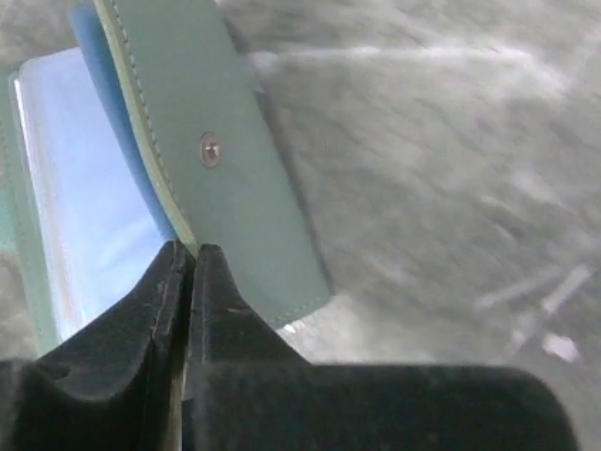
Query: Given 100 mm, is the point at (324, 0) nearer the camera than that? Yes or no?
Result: no
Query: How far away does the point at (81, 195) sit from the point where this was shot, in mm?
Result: roughly 210 mm
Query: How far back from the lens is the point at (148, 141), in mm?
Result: roughly 145 mm
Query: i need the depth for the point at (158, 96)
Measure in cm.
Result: roughly 15.0 cm
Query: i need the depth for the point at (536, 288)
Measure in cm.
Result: roughly 17.8 cm
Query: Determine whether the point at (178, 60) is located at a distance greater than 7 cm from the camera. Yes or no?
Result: yes
